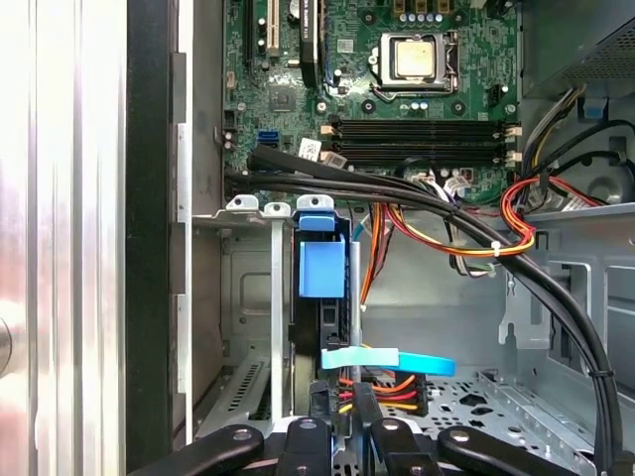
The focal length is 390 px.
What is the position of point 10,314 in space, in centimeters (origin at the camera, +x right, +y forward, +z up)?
(-27.1, 34.2, -6.3)

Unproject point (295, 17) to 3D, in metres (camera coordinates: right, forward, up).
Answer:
(-0.019, 0.320, 0.186)

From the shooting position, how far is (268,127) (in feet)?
1.07

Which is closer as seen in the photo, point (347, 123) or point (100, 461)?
point (347, 123)

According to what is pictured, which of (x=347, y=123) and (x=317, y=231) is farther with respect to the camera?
(x=347, y=123)

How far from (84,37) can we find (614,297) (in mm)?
479

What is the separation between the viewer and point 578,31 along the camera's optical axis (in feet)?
0.86

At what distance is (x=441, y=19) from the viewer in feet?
1.07

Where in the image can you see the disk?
(322, 269)

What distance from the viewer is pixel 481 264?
0.33 meters

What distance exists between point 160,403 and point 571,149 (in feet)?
1.19

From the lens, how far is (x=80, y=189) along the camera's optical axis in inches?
13.48

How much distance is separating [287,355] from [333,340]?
24mm

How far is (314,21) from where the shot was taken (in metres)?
0.26

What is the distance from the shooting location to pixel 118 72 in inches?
13.50

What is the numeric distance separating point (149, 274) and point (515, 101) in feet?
1.04

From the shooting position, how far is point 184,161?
0.17 metres

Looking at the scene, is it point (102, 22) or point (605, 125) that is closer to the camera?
point (605, 125)
